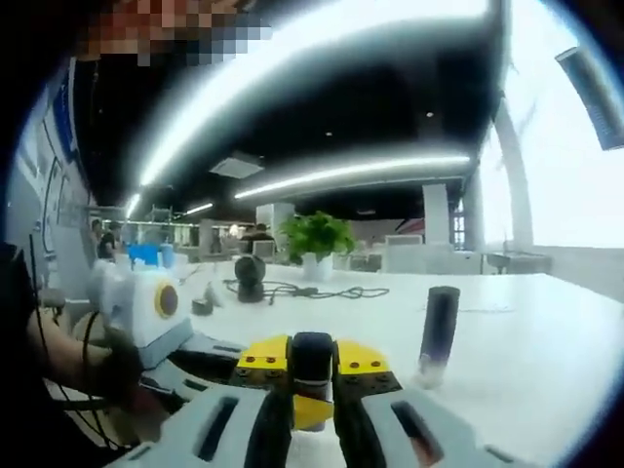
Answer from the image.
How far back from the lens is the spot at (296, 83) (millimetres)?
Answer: Estimated at 1753 millimetres.
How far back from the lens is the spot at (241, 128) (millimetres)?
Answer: Estimated at 2477 millimetres.
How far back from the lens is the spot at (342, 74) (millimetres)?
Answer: Estimated at 1624 millimetres.
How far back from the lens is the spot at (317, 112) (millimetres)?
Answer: Estimated at 2285 millimetres.
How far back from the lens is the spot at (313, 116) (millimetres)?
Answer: Estimated at 2368 millimetres.
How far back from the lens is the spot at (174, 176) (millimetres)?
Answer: Estimated at 3480 millimetres.
